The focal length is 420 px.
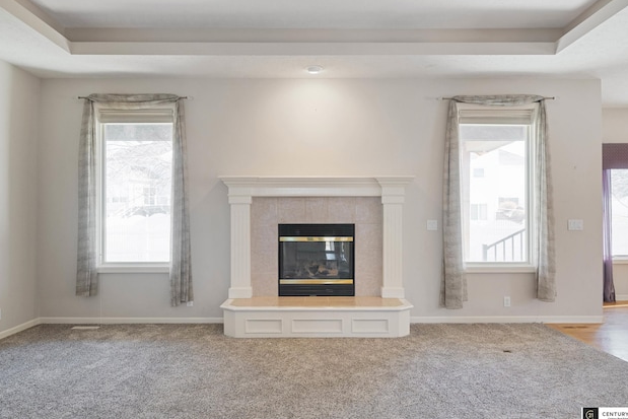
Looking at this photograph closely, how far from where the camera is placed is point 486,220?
487cm

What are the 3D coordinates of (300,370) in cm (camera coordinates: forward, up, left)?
(331, -126, 10)

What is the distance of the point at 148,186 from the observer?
15.8 feet

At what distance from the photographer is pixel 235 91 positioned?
4800 mm

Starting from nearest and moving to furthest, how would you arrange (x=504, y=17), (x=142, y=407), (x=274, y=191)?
(x=142, y=407) < (x=504, y=17) < (x=274, y=191)

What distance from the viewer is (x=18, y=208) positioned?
4511mm

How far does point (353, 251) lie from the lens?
4.81 metres

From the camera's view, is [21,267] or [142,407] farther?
[21,267]

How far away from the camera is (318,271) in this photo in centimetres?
483

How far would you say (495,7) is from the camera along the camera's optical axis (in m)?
3.67

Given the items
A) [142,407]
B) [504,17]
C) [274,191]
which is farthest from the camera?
[274,191]

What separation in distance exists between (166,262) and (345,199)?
2.15 metres

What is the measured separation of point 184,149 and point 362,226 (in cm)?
217

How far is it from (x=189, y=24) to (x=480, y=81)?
125 inches

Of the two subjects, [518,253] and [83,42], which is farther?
[518,253]

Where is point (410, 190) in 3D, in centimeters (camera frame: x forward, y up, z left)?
(479, 22, -109)

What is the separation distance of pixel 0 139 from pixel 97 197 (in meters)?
1.05

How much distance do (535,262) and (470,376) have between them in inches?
85.3

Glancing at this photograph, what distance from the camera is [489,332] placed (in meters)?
4.37

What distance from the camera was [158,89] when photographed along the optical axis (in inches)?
188

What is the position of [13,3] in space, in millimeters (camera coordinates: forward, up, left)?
(3239, 1575, 2297)

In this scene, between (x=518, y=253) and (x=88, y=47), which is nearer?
(x=88, y=47)

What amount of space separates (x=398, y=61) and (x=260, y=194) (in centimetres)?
201
